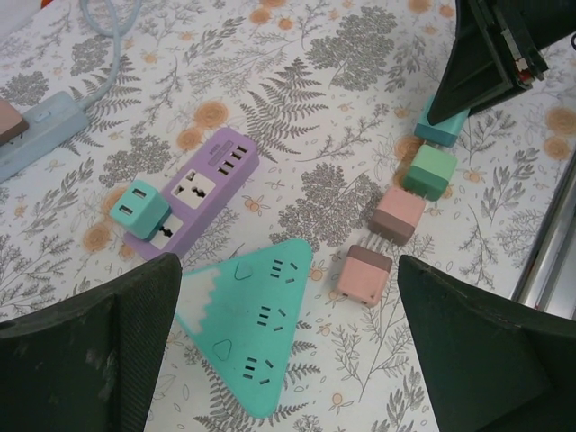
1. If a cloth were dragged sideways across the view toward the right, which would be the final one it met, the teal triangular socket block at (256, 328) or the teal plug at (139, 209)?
the teal triangular socket block
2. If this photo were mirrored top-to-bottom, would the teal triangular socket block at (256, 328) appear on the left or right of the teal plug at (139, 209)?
right
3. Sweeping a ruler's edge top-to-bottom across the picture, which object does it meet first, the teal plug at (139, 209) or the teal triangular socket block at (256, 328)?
the teal plug
